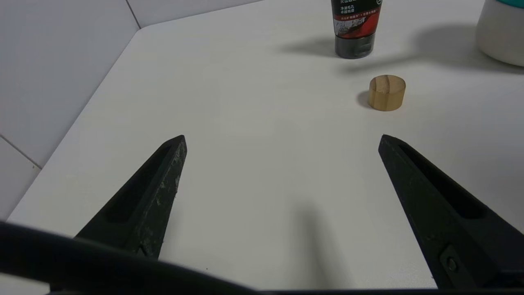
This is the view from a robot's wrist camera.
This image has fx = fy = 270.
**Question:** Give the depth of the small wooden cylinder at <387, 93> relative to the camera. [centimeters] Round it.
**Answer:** Somewhere near 24 cm.

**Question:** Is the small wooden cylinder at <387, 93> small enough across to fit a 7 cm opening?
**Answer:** yes

